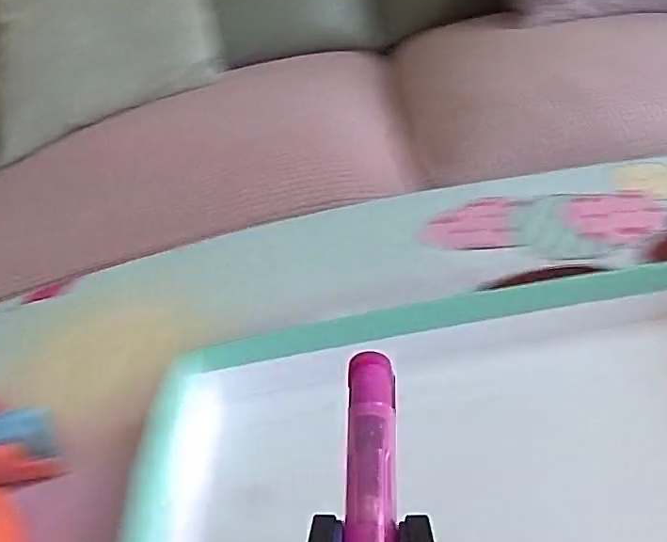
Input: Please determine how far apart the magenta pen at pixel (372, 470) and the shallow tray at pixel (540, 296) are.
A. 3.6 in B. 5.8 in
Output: B.
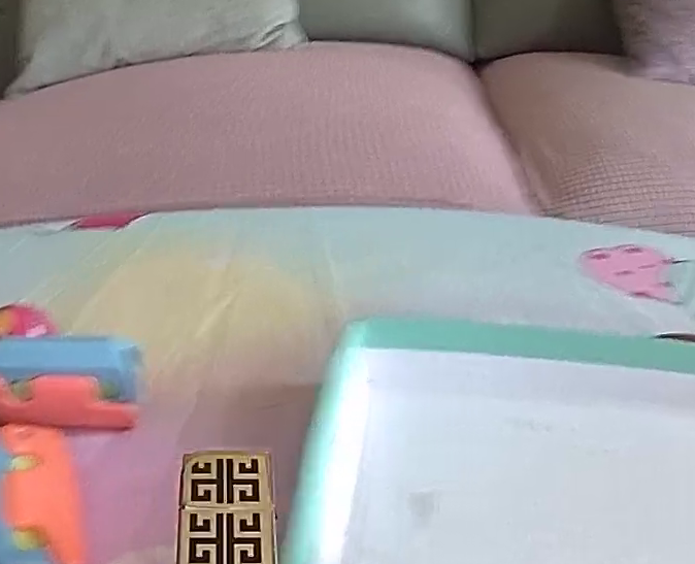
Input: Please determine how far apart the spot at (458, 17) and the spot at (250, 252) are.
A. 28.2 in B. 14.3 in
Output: A.
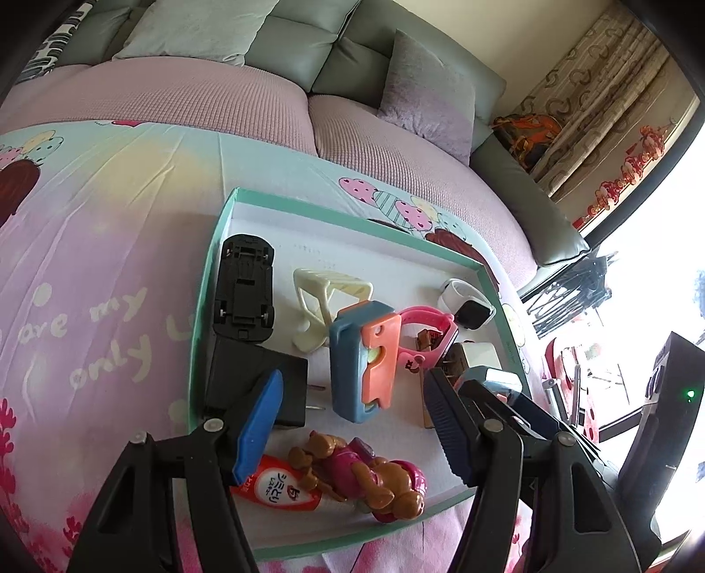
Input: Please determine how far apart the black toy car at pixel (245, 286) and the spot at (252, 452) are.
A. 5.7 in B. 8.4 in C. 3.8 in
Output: C.
